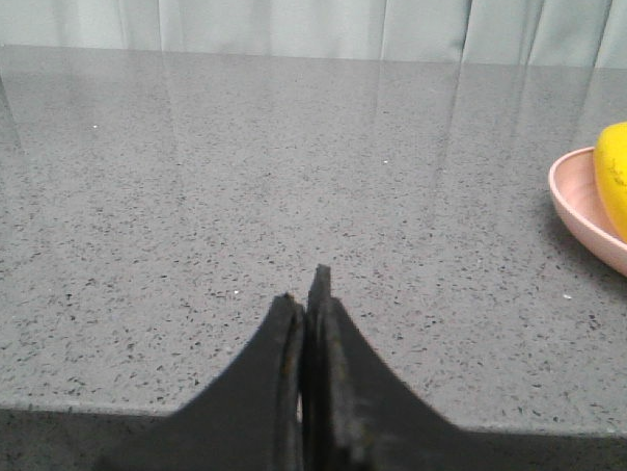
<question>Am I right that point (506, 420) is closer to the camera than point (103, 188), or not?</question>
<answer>Yes</answer>
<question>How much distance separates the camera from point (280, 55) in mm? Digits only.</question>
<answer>731</answer>
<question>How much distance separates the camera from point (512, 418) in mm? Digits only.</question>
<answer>183</answer>
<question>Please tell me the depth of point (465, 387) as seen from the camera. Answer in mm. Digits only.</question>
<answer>194</answer>
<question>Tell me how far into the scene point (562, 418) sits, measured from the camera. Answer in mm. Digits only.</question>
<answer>183</answer>
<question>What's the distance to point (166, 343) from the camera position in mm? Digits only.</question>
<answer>210</answer>
